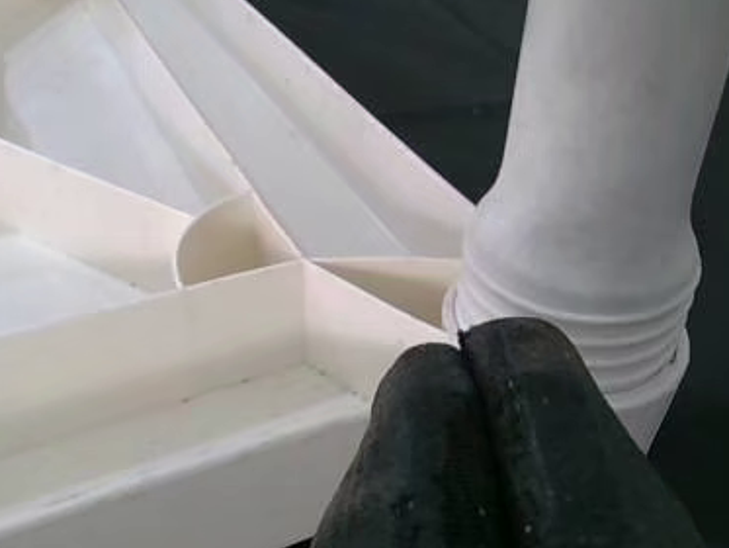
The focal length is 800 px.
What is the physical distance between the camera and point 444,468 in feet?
0.220

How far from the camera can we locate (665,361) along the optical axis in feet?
0.570

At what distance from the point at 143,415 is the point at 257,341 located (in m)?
0.029

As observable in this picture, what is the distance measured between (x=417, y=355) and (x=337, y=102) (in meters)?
0.191

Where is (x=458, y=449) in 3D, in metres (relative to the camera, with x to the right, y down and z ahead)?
(0.008, 0.015, 0.070)

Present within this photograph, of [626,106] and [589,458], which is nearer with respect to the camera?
[589,458]

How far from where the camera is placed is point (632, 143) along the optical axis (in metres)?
0.142

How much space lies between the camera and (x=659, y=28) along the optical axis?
0.132 metres

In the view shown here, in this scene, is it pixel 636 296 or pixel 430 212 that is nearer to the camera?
pixel 636 296

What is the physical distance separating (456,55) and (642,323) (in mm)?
291

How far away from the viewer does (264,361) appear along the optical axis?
0.188m

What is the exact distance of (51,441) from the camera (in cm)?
17.6

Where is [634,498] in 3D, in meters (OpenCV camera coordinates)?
(0.021, 0.018, 0.062)

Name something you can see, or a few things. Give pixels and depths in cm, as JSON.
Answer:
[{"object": "screw collar", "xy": [587, 292], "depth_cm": 15.7}]

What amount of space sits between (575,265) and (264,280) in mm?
67

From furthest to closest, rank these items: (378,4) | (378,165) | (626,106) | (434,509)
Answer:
(378,4), (378,165), (626,106), (434,509)

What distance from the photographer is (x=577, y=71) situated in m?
0.140

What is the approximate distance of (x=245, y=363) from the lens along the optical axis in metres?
0.185
